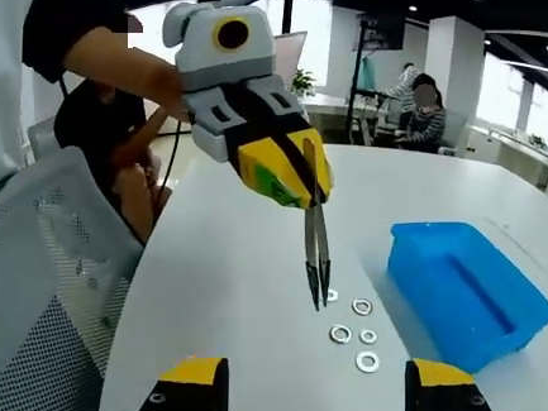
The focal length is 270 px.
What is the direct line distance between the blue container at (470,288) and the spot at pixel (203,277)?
About 0.293 metres

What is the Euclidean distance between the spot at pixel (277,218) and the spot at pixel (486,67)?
About 5.481 metres

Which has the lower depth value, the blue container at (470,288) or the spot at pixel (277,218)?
The blue container at (470,288)

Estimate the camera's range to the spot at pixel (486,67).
About 3.292 metres

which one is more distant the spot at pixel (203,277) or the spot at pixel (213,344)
The spot at pixel (203,277)

